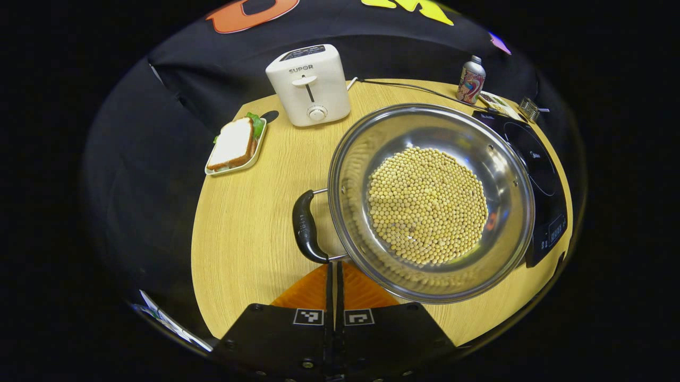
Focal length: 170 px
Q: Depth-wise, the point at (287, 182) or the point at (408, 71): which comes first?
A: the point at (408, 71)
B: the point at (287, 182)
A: B
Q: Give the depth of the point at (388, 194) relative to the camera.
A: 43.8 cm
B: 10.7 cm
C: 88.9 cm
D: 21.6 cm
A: D
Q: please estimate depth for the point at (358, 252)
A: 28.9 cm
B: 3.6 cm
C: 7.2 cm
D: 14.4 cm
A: D
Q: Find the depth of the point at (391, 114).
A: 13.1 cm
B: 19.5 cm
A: B
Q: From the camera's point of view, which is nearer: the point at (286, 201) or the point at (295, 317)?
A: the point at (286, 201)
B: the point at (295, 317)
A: B
